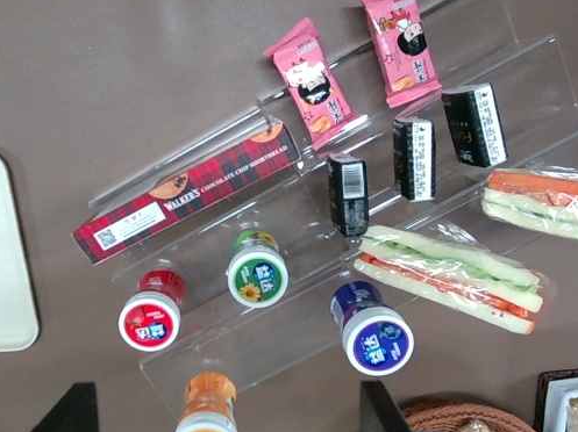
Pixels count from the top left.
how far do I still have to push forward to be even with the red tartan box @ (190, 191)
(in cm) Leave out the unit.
29.5
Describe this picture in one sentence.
Packaged snacks, including a tartan cookie box, pink packets, small black boxes, capped bottles and wrapped sandwiches, are set out on and around a clear stepped rack on a grey-brown surface.
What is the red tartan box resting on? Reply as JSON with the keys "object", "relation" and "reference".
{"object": "red tartan box", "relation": "on", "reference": "clear plastic stepped rack"}
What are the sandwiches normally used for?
Eating as a snack or meal
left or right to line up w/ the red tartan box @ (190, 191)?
left
